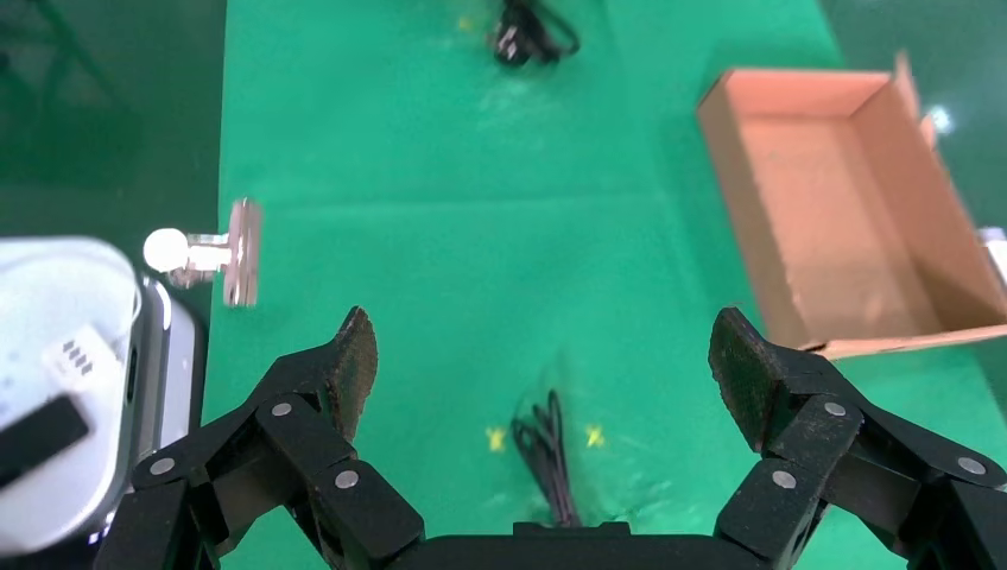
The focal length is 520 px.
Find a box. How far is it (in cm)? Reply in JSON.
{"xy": [741, 214], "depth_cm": 42.9}
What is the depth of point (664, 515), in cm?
33.1
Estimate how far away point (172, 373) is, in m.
0.747
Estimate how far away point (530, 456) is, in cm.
32.8
